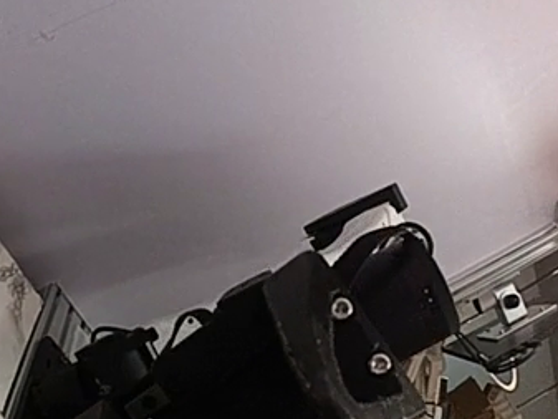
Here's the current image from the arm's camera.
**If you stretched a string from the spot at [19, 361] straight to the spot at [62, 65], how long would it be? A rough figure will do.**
about 35 cm

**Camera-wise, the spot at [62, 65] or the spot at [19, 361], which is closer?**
the spot at [19, 361]

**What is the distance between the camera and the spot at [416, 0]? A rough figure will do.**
about 67 cm

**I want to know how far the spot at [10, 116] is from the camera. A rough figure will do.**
about 62 cm

